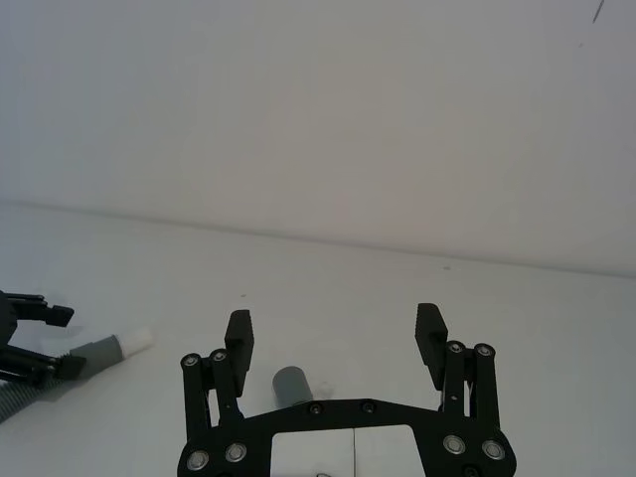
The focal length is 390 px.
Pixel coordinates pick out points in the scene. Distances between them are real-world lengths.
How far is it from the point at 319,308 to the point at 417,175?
241 mm

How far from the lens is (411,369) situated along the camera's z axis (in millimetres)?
367

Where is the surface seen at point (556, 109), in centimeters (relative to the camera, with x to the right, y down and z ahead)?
(29.1, -15.8, 47.5)

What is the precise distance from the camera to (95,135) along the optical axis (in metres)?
0.587

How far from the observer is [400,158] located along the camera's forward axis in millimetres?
535

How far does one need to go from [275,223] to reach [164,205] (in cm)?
18.6

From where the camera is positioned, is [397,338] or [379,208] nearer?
[397,338]

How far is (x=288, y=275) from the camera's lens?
0.479 metres

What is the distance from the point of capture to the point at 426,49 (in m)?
0.462

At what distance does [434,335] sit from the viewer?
0.501ft

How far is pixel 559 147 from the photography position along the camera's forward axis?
49.7cm

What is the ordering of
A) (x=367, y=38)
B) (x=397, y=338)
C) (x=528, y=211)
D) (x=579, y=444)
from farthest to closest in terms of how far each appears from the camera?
(x=528, y=211) → (x=367, y=38) → (x=397, y=338) → (x=579, y=444)

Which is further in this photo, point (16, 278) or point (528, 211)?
point (528, 211)

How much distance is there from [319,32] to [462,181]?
27.0 centimetres

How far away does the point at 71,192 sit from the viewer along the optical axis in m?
0.645

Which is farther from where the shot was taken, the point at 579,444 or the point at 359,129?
the point at 359,129

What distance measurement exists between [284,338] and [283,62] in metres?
0.342

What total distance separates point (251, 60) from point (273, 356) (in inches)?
14.52

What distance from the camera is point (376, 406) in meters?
0.115

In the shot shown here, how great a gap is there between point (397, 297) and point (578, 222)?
0.982 feet

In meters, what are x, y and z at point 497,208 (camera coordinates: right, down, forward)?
(0.250, -0.043, 0.549)

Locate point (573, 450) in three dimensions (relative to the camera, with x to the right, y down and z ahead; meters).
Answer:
(0.203, 0.170, 0.310)

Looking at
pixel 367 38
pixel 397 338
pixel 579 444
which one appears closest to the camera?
pixel 579 444
